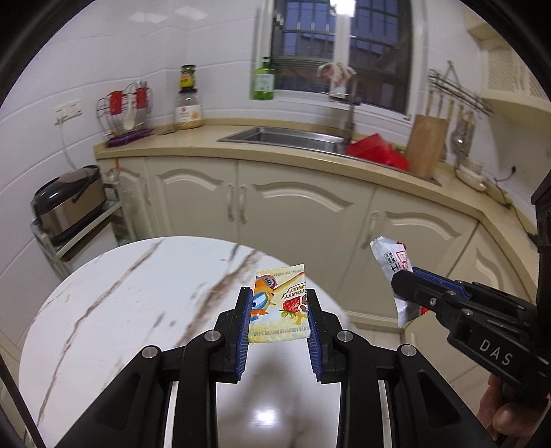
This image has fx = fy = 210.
the steel sink at 286,138–the red tub at 375,150 distance: 48.3 cm
the yellow fruit jelly packet at 281,305–the utensil rack at 126,114 distance: 128.6 cm
the spot at 332,105–the spot at 141,134 distance: 107.8 cm
the spot at 454,251–the spot at 281,177 distance: 72.9 cm
the spot at 314,388–the spot at 110,165 distance: 128.4 cm
